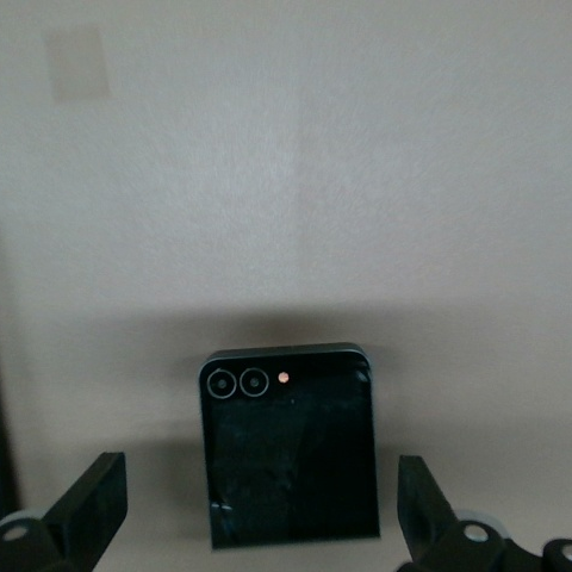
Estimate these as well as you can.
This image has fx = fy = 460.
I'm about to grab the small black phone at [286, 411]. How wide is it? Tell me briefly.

The small black phone at [286, 411]: about 6.7 cm.

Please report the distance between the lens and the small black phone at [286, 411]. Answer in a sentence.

I'd estimate 18.4 cm.

